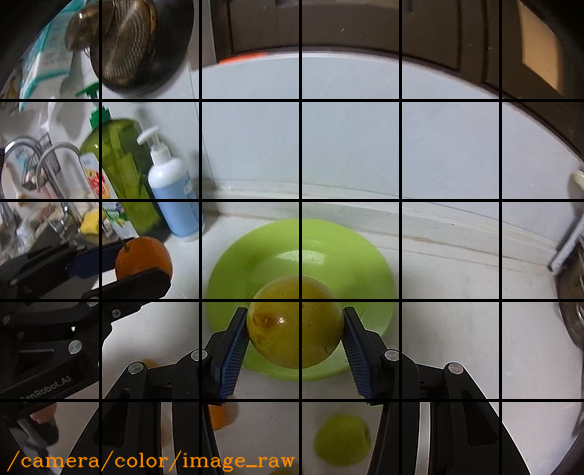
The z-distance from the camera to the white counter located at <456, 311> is 9 in.
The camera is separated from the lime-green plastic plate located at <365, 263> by 11 in.
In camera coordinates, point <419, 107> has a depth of 8 in.
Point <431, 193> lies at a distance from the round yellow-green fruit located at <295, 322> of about 11 in.
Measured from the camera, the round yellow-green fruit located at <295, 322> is 4 in away.
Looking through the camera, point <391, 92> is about 8 in away.
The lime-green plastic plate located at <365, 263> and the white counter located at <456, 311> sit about 6 in from each other.
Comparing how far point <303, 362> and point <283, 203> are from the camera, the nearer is point <303, 362>.
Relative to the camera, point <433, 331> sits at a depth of 9 in.
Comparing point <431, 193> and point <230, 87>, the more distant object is point <431, 193>.
